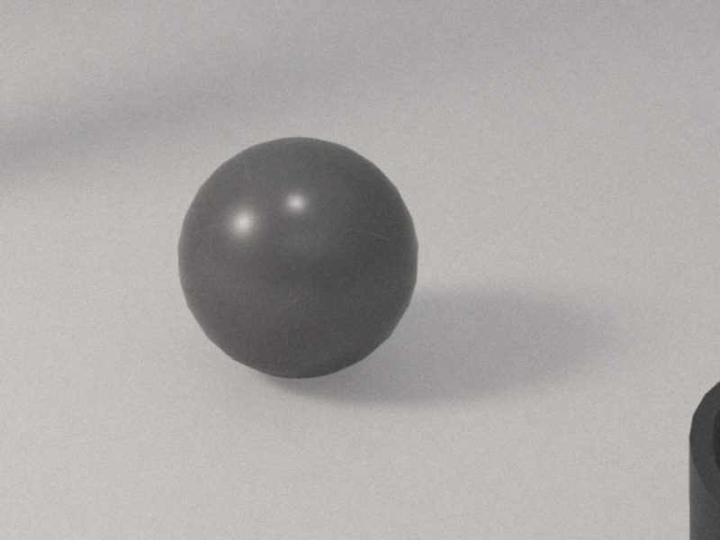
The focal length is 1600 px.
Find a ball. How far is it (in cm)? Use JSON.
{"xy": [298, 257], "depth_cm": 41.0}
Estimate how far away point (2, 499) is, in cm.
39.1
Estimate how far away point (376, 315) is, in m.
0.42
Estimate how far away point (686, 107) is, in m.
0.67
